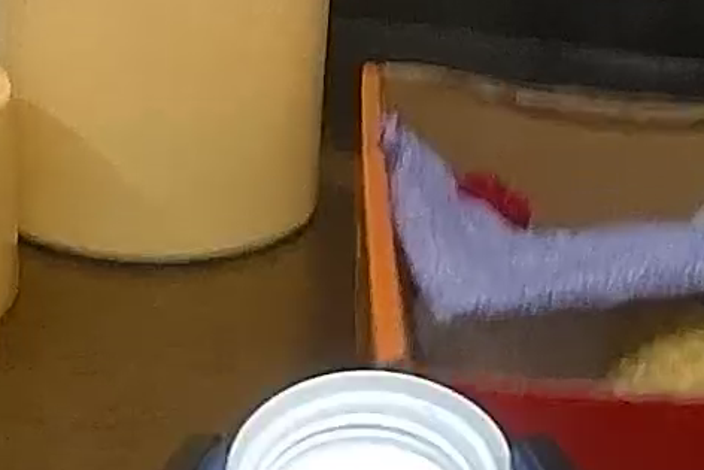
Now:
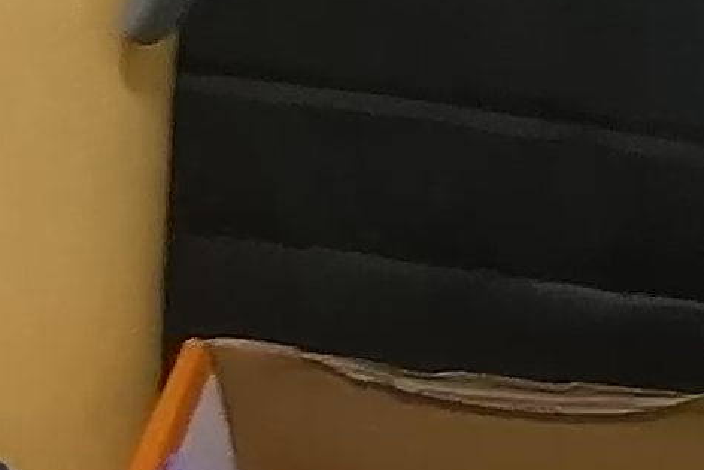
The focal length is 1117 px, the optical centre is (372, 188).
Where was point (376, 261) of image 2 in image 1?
[467, 36]
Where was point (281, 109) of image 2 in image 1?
out of view
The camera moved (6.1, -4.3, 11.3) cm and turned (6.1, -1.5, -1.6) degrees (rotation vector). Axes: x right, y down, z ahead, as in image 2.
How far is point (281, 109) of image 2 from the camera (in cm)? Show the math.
Match in image 1: out of view, so can't triangulate
Depth by eye ≈ 42.2 cm
